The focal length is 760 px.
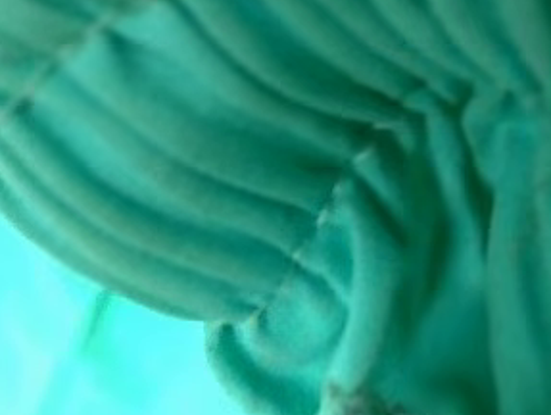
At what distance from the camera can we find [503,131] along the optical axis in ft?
0.216

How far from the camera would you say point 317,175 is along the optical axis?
0.076 metres

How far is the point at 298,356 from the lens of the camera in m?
0.080

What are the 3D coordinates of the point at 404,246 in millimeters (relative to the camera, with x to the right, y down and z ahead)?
(12, 4, 70)

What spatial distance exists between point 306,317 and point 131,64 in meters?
0.031

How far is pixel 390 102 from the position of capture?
2.78 inches

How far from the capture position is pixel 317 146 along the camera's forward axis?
0.075 meters

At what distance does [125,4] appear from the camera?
0.067 m

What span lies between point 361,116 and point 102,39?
2.4cm

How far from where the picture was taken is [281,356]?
0.081 meters

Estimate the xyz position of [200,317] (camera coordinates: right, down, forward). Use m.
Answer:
(-0.008, 0.012, 0.091)

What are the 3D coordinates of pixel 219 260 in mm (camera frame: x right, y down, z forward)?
(-6, 5, 82)

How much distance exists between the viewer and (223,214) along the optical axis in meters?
0.079

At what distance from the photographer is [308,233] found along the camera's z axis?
79mm
